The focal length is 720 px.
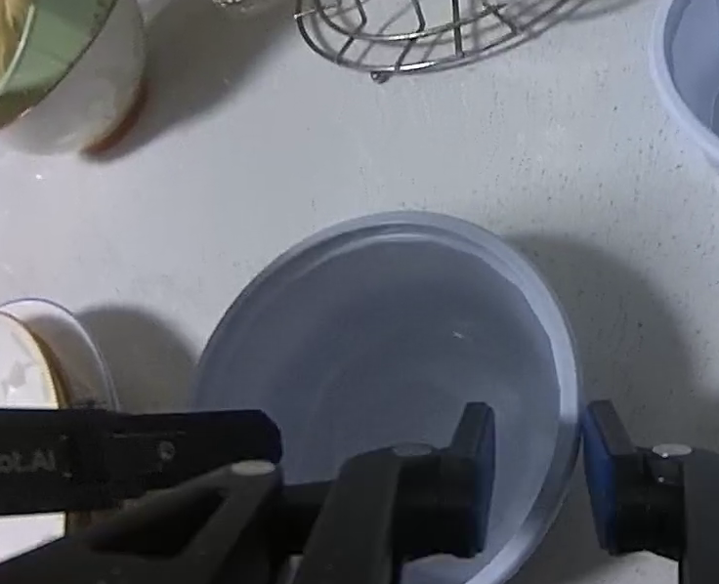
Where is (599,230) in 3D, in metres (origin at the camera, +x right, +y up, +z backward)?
(0.079, 0.020, -0.229)

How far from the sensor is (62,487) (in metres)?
0.134

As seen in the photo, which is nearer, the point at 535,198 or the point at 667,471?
the point at 667,471

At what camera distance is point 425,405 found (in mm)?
199

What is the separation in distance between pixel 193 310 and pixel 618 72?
197 mm

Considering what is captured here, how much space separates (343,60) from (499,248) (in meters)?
0.187

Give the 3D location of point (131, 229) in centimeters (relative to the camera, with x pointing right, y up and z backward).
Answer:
(-11.5, 2.9, -35.0)

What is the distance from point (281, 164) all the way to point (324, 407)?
142 millimetres

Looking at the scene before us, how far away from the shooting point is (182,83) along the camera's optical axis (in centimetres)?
38.8

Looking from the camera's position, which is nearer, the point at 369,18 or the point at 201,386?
the point at 201,386

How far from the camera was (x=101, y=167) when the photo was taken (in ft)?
1.282

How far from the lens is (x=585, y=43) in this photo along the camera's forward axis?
0.880ft

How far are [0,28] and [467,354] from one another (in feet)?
0.913

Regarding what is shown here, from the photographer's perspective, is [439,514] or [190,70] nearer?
[439,514]

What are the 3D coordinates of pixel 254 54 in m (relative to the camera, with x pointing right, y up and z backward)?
(-0.059, 0.123, -0.368)

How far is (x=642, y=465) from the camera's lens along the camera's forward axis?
3.77 inches

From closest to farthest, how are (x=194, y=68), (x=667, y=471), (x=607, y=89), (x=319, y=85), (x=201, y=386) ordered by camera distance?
(x=667, y=471) → (x=201, y=386) → (x=607, y=89) → (x=319, y=85) → (x=194, y=68)

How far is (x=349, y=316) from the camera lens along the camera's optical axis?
0.206m

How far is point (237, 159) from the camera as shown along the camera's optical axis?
1.092ft

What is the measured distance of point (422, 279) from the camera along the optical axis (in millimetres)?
195

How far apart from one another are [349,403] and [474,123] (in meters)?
0.128

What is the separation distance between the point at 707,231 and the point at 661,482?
0.480 feet

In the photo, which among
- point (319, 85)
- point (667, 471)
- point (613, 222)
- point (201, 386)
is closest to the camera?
point (667, 471)
